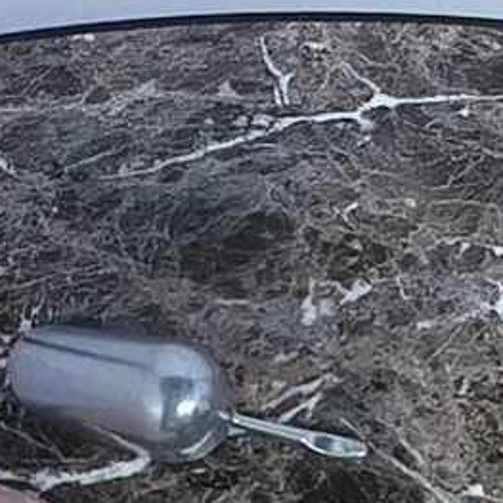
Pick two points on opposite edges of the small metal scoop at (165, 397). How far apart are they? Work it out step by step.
Physical size ≈ 17.3 cm
Opposite edges: (13, 347), (345, 458)
Size in the image = √((345 − 13)² + (458 − 347)²) = 350 px
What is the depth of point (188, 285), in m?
0.35
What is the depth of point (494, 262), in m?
0.37
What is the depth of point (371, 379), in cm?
33.3
